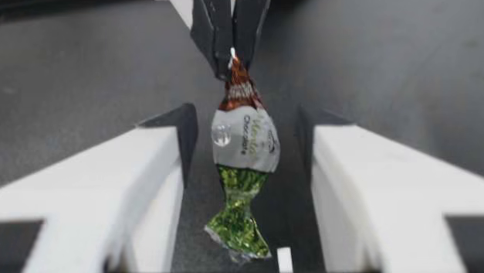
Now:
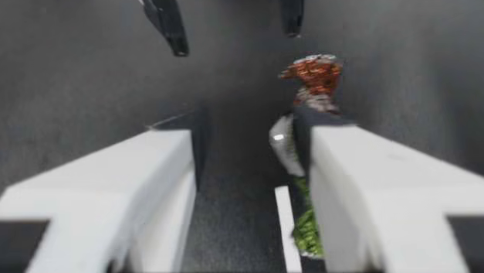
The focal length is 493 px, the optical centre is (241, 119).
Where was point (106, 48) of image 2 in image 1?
[118, 95]
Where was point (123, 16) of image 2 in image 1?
[136, 65]
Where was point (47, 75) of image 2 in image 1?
[57, 116]
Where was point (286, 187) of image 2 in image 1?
[289, 248]
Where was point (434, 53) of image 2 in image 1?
[438, 126]
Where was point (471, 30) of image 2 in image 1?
[473, 106]
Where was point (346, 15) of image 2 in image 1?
[353, 81]
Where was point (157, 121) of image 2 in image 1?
hidden
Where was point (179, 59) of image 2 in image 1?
hidden
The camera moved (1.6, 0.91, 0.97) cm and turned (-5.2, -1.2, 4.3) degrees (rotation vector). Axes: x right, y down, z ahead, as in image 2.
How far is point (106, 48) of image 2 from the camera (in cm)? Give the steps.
In image 1: (118, 95)
Lens distortion: small
Corrected for the turn = (118, 95) rotated by (5.2, 1.2, -4.3) degrees = (125, 59)
Disparity in x = 125 - 106 = 19 px
Pixels from centre = 125 - 241 = -116 px
Depth = (focal length * move right - pixels from centre * move ahead) / disparity = (493 * 1.6 - (-116) * 0.97) / 19 = (788.8 - (-112.52)) / 19 = 901.32 / 19 = 47.4 cm
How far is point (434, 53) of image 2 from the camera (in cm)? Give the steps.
In image 1: (438, 126)
Lens distortion: small
Corrected for the turn = (438, 126) rotated by (5.2, 1.2, -4.3) degrees = (449, 66)
Disparity in x = 449 - 434 = 15 px
Pixels from centre = 449 - 241 = 208 px
Depth = (focal length * move right - pixels from centre * move ahead) / disparity = (493 * 1.6 - 208 * 0.97) / 15 = (788.8 - 201.76) / 15 = 587.04 / 15 = 39.1 cm
